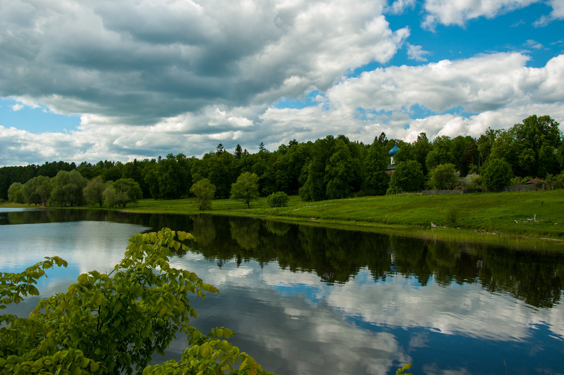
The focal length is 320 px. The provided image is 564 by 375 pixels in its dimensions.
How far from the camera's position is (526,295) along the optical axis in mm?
17750

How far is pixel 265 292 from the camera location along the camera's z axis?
57.9 feet

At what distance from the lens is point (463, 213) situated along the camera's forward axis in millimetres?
48031

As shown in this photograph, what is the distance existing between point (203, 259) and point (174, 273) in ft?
73.1

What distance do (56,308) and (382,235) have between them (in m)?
39.2

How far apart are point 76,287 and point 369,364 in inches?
386

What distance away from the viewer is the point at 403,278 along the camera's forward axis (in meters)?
21.1

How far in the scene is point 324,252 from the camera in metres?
30.0

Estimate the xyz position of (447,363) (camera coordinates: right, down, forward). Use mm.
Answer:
(5735, 6093, 11086)

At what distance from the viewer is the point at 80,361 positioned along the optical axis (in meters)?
3.86

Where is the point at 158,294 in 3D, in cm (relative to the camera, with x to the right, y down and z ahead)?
(-191, 165, 495)

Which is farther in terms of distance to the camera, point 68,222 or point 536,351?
point 68,222

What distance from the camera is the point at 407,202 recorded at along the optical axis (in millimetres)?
62594

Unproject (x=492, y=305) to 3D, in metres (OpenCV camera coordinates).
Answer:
(10.63, 5.96, 16.16)

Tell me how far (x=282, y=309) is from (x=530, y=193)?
197 ft

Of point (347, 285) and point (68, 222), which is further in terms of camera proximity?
point (68, 222)

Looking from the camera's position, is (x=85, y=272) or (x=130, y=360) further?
(x=85, y=272)

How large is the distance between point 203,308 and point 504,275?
65.0ft

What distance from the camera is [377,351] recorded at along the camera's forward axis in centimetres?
1166

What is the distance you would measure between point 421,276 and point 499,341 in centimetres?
931

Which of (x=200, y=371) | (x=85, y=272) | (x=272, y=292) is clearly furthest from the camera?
(x=85, y=272)

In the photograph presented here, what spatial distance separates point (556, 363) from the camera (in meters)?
11.0

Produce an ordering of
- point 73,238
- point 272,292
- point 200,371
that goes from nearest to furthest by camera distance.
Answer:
point 200,371, point 272,292, point 73,238
